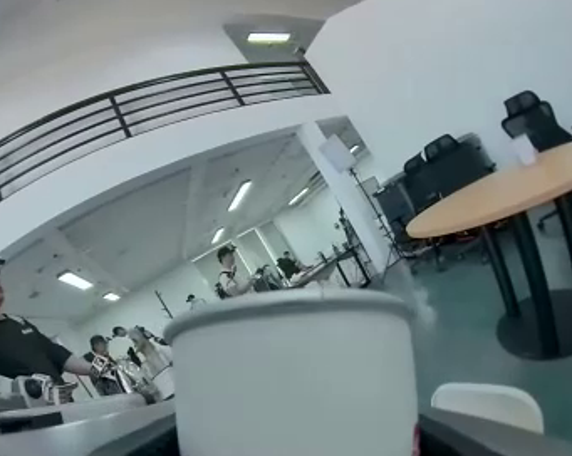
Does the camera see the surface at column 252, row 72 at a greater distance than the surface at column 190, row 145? Yes
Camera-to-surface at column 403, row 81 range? The depth is 9.6 feet.
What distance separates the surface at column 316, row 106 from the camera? About 12.2 feet from the camera.
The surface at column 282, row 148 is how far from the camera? Somewhere near 14.6 feet.
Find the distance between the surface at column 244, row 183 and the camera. It's about 14.1 feet away.
